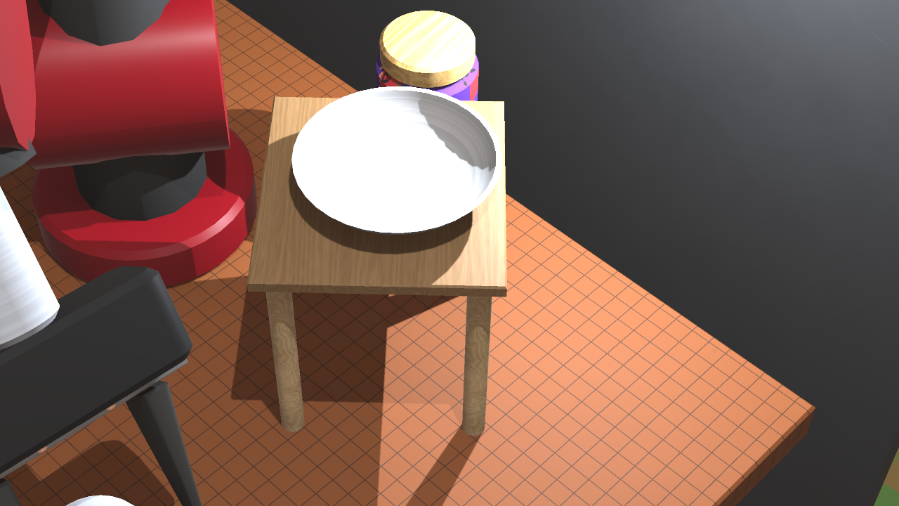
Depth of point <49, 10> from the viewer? ~0.804 metres
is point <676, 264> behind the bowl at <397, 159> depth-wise yes
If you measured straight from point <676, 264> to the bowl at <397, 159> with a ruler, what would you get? ~0.393 metres
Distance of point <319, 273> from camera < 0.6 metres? no
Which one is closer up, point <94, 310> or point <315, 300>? point <94, 310>
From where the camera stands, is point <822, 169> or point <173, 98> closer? point <173, 98>
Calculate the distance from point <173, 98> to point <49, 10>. ~0.082 metres
